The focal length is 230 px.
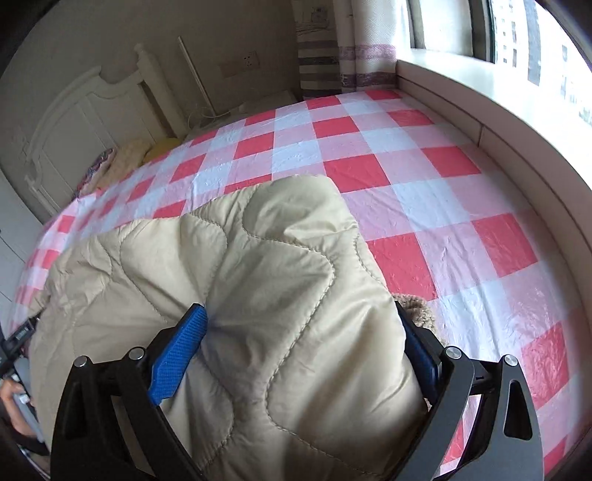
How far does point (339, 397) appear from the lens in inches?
2.48

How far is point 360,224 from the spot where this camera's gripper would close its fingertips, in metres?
0.081

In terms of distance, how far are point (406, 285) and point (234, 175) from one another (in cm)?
21.7

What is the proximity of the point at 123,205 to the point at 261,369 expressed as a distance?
390mm

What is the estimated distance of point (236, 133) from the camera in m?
0.332

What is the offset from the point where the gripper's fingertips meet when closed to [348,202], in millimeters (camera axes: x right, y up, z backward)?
(41, 71, -58)

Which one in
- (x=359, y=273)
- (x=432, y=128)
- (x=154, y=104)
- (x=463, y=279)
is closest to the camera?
(x=359, y=273)

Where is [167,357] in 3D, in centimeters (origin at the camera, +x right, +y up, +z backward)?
(-5.0, -4.4, -6.9)

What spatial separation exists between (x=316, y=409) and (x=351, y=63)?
470mm

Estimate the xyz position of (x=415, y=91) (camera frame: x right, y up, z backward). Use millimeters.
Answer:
(198, 258, -286)

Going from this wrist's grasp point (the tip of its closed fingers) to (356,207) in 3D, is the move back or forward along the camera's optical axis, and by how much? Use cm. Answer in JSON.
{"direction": "forward", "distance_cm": 5.3}

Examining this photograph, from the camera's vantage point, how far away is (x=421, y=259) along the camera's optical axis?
0.468ft

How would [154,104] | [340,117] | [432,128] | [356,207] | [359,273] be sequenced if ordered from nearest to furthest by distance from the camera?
1. [359,273]
2. [356,207]
3. [432,128]
4. [340,117]
5. [154,104]

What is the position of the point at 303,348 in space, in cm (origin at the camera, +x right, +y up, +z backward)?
(0.2, -3.7, -7.4)

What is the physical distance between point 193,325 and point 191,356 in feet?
0.050

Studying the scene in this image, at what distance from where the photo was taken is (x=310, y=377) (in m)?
0.070

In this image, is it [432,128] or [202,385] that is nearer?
[202,385]

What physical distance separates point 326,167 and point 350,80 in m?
0.273

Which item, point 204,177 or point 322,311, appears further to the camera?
point 204,177

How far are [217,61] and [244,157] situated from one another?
2.756 ft

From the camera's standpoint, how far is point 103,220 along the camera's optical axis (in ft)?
1.008

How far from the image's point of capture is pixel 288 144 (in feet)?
0.875

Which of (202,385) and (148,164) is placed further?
(148,164)

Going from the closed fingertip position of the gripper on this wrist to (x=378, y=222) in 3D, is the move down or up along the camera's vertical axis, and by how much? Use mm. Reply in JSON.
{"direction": "up", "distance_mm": 53}

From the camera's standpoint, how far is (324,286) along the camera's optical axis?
8.9 centimetres

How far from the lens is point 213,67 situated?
2.355 ft

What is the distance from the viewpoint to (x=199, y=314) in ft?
0.339
